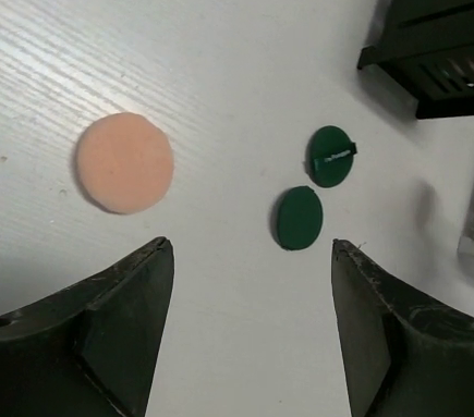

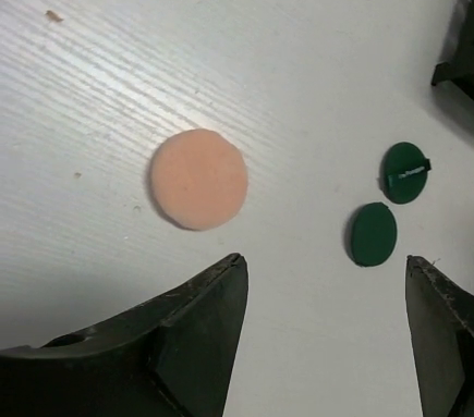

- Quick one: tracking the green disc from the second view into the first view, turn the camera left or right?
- left
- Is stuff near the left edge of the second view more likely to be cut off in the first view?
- yes
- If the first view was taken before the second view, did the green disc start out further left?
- yes
